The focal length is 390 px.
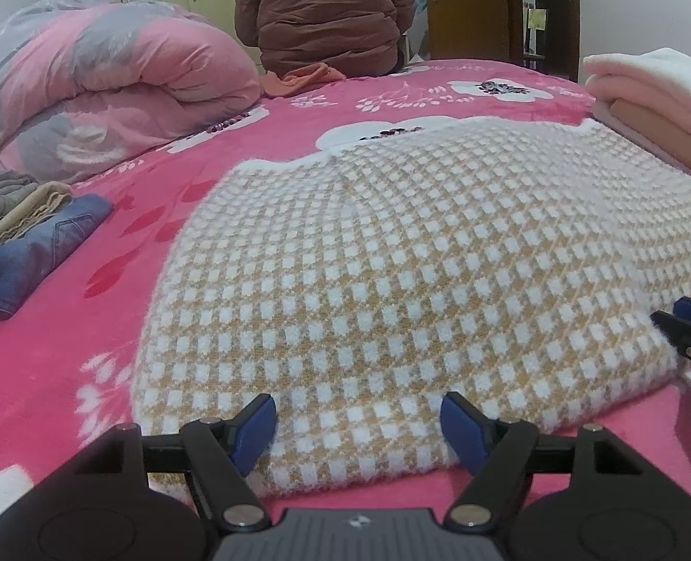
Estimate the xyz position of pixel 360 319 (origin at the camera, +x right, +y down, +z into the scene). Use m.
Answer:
(0.007, 0.017, 0.171)

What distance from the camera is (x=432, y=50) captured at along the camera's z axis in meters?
1.891

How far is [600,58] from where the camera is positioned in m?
0.434

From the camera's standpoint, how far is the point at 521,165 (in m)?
0.219

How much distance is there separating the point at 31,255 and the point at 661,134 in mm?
826

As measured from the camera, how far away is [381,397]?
154mm

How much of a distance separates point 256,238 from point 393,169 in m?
0.104

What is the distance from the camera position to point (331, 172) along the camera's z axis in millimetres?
301

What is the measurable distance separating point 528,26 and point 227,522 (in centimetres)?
330.9

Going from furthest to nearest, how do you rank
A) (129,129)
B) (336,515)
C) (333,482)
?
1. (129,129)
2. (333,482)
3. (336,515)

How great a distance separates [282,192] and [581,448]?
0.864 ft

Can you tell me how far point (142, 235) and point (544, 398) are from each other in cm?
37.5

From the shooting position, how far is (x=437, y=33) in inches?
71.76

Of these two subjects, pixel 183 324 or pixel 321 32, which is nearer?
pixel 183 324

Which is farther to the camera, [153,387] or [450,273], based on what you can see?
[450,273]

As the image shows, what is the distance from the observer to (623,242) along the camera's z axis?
179 millimetres

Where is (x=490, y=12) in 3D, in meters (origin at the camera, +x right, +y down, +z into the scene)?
(0.884, -1.727, 1.866)

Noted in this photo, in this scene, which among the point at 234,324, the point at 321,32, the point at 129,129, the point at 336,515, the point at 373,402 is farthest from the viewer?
the point at 321,32

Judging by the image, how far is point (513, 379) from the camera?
5.82 inches

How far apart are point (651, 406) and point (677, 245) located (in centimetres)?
12.6

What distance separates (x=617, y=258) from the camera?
0.168 m

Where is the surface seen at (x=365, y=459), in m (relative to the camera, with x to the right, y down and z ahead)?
(0.007, 0.066, 0.132)

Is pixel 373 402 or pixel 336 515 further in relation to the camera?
pixel 373 402
